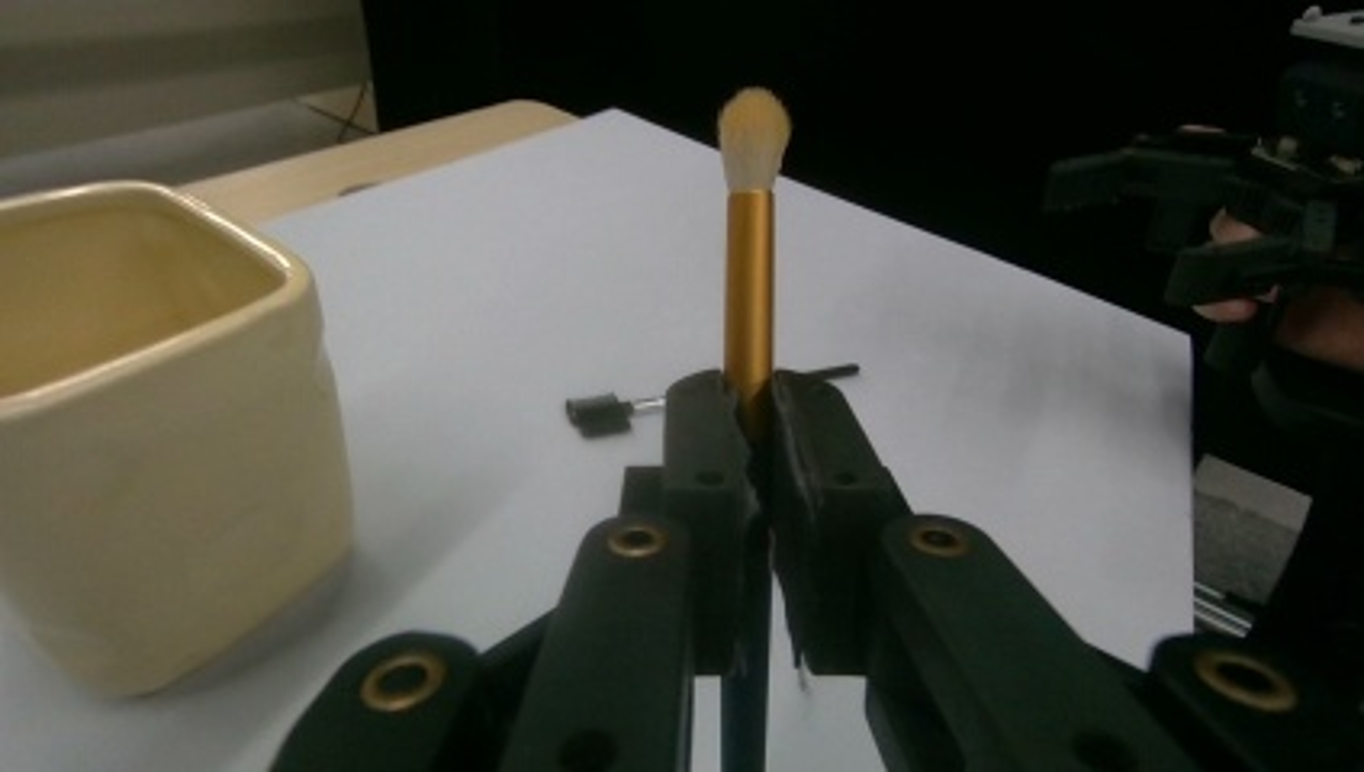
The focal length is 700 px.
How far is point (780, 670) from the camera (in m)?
0.24
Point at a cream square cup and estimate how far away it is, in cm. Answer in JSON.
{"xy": [178, 474], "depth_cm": 15.8}
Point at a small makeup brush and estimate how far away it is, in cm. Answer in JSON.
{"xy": [744, 365], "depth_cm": 9.1}
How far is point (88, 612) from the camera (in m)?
0.16
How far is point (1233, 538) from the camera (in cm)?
145.2
